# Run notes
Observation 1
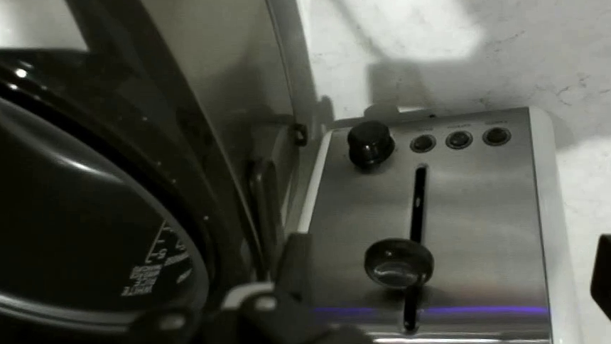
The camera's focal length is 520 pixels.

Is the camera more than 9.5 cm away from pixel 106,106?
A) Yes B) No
A
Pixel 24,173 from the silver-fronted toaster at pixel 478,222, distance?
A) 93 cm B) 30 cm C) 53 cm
B
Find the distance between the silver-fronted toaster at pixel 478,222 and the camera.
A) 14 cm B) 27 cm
B
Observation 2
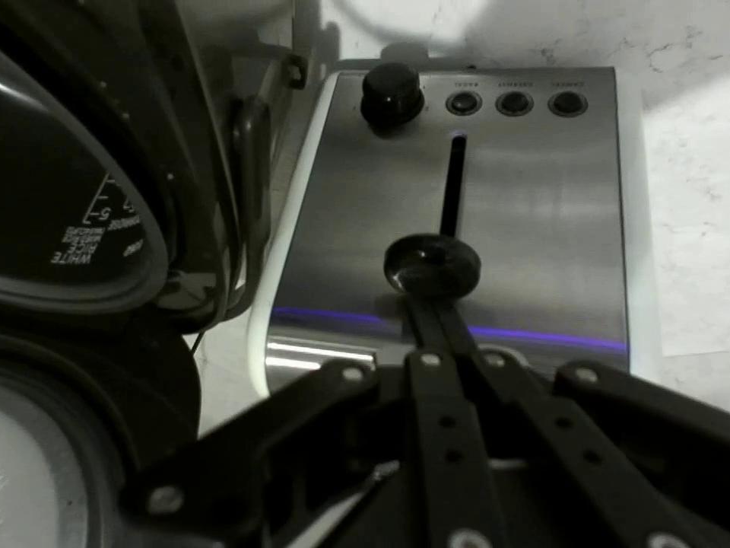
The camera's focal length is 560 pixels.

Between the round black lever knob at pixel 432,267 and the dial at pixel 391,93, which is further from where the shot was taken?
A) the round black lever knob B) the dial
B
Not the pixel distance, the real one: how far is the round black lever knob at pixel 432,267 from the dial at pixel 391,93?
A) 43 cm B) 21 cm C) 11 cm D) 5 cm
C
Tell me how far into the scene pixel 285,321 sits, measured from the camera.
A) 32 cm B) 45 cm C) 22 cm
C
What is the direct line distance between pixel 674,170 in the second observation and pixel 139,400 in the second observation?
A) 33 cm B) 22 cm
A
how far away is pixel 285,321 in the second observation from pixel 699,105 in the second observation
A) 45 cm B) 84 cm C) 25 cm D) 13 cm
C
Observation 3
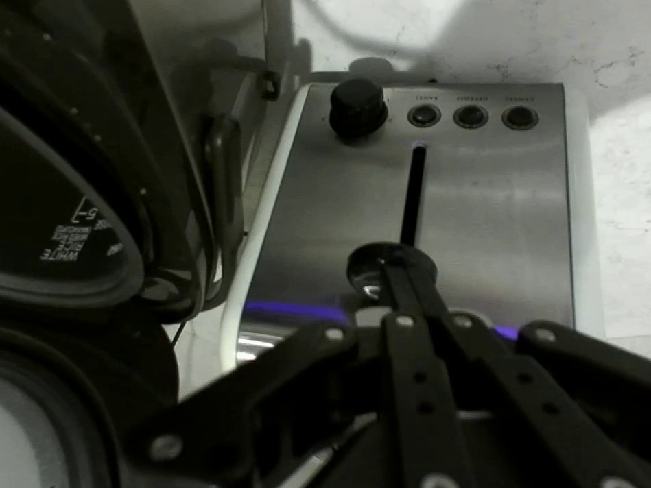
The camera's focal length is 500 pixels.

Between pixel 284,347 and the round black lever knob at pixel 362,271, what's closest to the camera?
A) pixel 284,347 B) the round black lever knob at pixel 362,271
A
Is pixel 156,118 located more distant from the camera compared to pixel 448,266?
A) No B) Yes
A
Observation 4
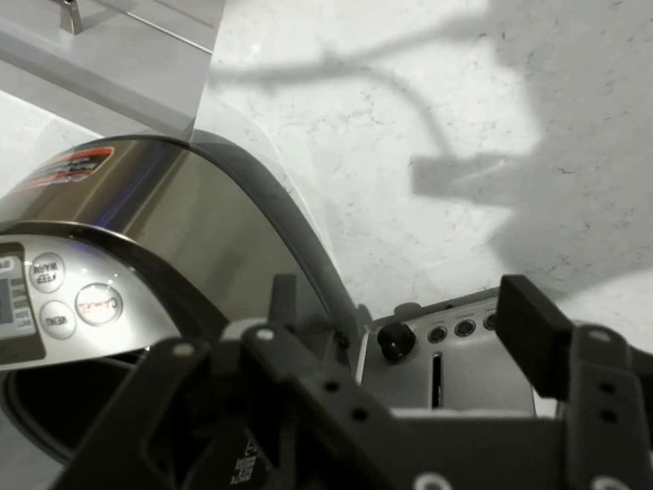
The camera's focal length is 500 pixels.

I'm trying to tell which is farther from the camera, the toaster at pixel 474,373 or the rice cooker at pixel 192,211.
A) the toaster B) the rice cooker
A
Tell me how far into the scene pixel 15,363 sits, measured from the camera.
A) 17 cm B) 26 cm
B
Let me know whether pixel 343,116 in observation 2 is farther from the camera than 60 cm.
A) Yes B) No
B
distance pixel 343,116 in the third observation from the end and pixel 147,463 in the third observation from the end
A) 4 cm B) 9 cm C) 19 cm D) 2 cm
C
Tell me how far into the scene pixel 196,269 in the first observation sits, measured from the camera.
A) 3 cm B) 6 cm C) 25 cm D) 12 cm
C
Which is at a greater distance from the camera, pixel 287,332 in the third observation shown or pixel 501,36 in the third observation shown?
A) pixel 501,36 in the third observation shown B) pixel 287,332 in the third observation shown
A
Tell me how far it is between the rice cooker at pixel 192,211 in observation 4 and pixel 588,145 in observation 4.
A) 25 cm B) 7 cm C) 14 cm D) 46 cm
A
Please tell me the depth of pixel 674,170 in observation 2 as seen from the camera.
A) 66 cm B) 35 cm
B
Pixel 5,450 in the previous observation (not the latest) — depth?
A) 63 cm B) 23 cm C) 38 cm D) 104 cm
B
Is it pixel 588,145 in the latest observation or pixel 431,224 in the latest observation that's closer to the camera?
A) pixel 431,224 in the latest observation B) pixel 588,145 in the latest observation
B
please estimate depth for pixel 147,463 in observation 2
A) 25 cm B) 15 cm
A
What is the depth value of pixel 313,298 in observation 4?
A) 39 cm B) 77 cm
A
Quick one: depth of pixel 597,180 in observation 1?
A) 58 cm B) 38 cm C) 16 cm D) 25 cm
B
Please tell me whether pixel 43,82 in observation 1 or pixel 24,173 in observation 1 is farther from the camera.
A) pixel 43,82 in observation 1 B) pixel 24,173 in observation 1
B
